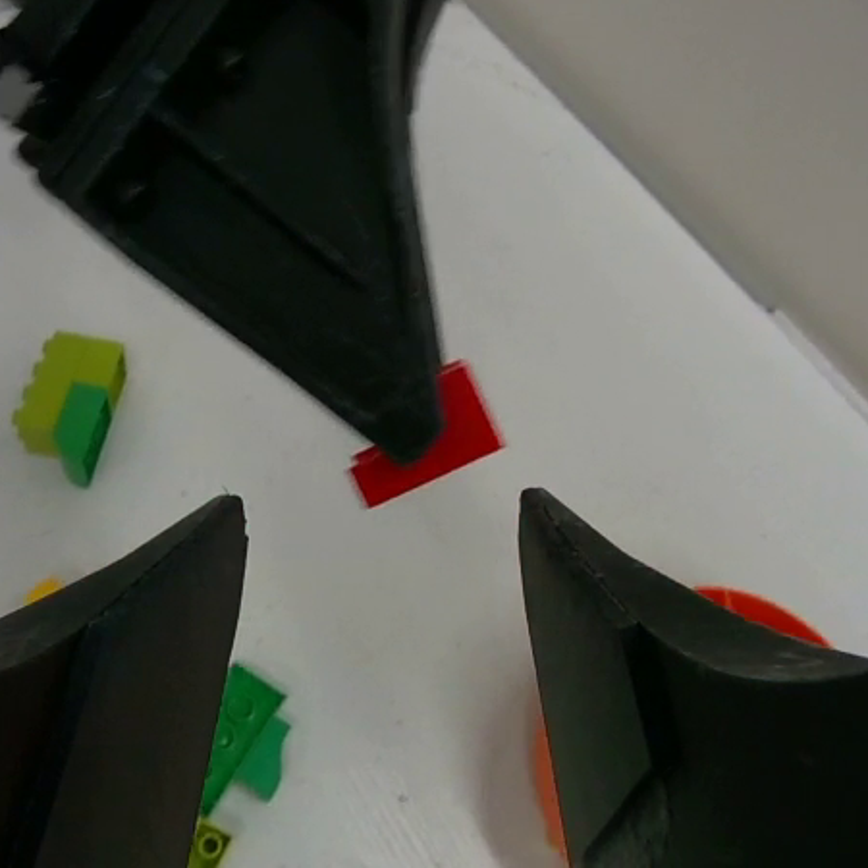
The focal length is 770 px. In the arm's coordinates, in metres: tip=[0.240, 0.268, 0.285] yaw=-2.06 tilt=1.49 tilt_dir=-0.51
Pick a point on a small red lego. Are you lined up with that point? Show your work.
Small red lego: at (471, 438)
Going straight down, the gripper lands at: (269, 761)
Offset right in the image ≈ 0.018 m
Offset up in the image ≈ 0.017 m
Image right, in the arm's axes = (cos(yaw), sin(yaw)) = (cos(-2.06), sin(-2.06)) = (-0.470, -0.883)
Image up, in the arm's axes = (-sin(yaw), cos(yaw)) = (0.883, -0.470)
Move = offset right * image right + offset up * image up = 0.018 * (-0.470, -0.883) + 0.017 * (0.883, -0.470) = (0.007, -0.024) m
Target = tip + move = (0.240, 0.268) + (0.007, -0.024) = (0.247, 0.244) m
Length of the move = sqrt(0.007^2 + (-0.024)^2) = 0.025 m
Lined up (within 0.02 m)? 0.025 >= 0.02, so no
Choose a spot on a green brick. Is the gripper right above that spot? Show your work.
Green brick: at (81, 429)
Going straight down, the gripper lands at: (269, 761)
Offset right in the image ≈ -0.114 m
Offset up in the image ≈ 0.152 m
Image right, in the arm's axes = (cos(yaw), sin(yaw)) = (cos(-2.06), sin(-2.06)) = (-0.470, -0.883)
Image up, in the arm's axes = (-sin(yaw), cos(yaw)) = (0.883, -0.470)
Move = offset right * image right + offset up * image up = -0.114 * (-0.470, -0.883) + 0.152 * (0.883, -0.470) = (0.188, 0.029) m
Target = tip + move = (0.240, 0.268) + (0.188, 0.029) = (0.428, 0.297) m
Length of the move = sqrt(0.188^2 + 0.029^2) = 0.190 m
Lined up (within 0.02 m)? 0.190 >= 0.02, so no
